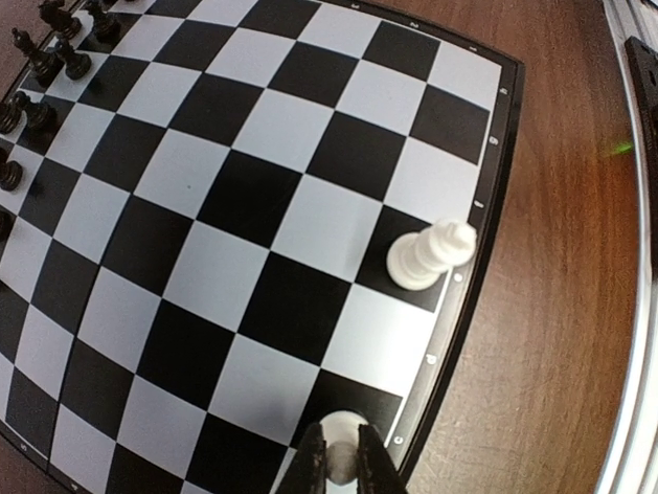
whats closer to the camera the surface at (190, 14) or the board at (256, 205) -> board at (256, 205)
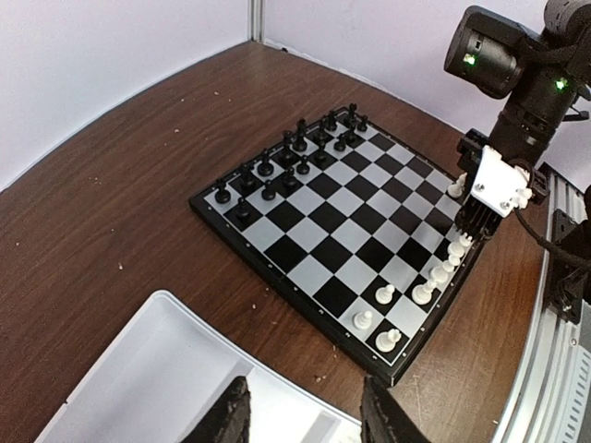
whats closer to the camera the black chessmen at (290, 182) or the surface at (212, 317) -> surface at (212, 317)
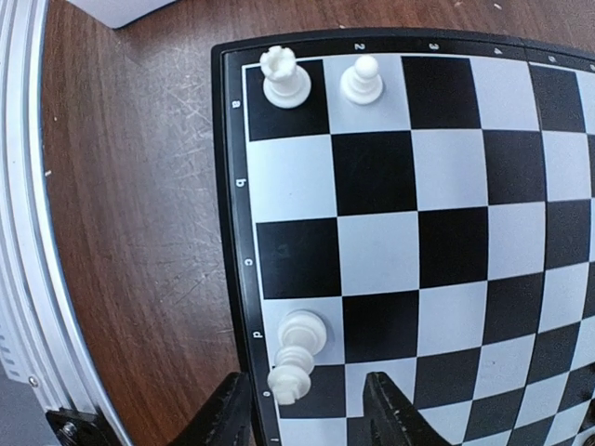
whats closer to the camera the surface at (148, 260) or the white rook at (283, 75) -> white rook at (283, 75)
